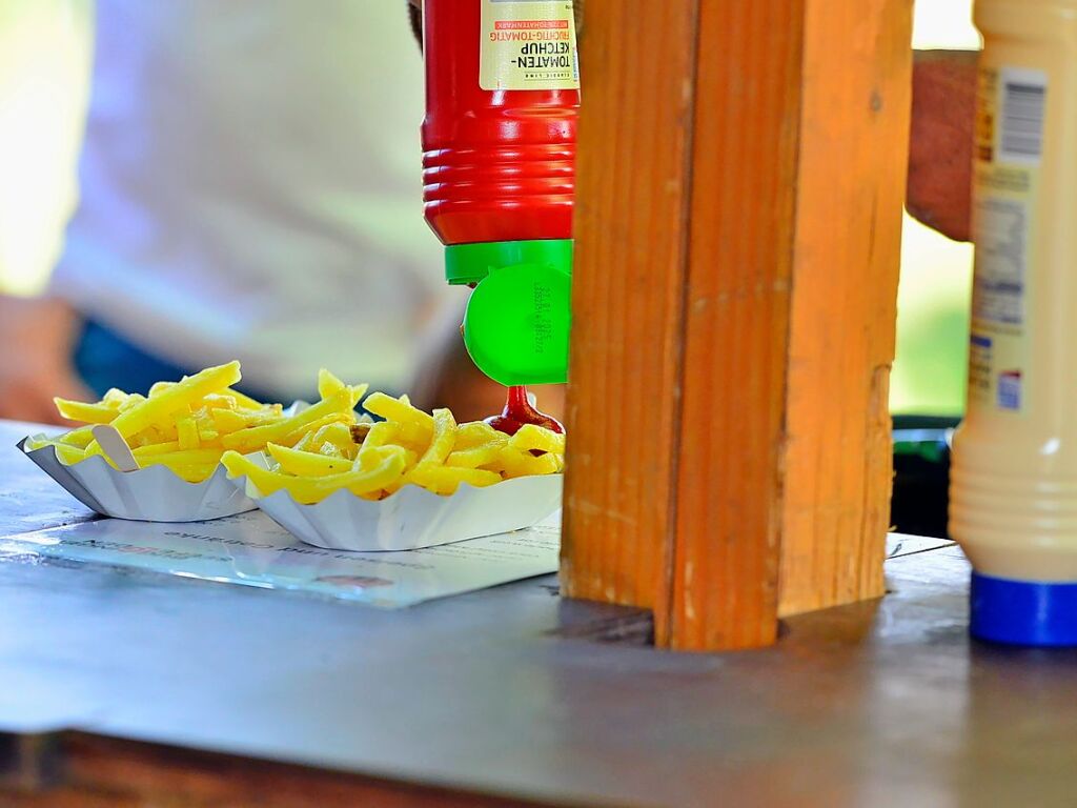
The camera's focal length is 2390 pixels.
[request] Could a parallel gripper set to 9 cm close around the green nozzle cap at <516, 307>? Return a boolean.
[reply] true
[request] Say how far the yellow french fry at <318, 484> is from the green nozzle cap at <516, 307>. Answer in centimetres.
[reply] 14 cm
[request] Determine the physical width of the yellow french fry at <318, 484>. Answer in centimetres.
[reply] 1 cm
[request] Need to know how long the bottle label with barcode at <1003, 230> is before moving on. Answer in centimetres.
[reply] 13 cm
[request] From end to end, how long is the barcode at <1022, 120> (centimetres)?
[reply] 3 cm
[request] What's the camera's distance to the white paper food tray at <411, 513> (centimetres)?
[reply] 108 cm
